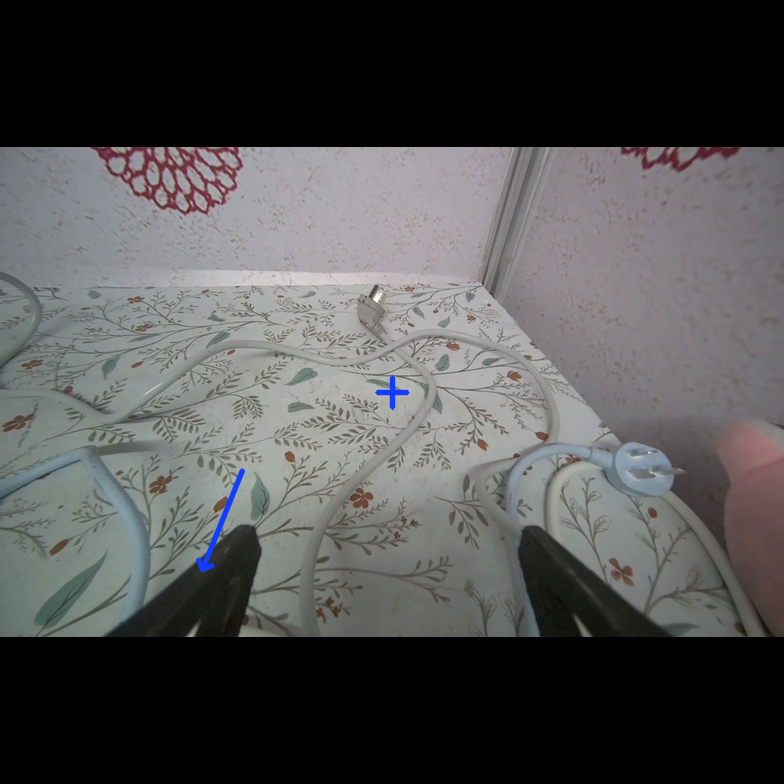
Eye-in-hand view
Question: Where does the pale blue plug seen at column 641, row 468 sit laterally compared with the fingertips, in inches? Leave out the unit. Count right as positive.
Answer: 7.0

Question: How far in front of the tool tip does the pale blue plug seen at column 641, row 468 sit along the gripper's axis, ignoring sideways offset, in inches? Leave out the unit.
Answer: 3.5

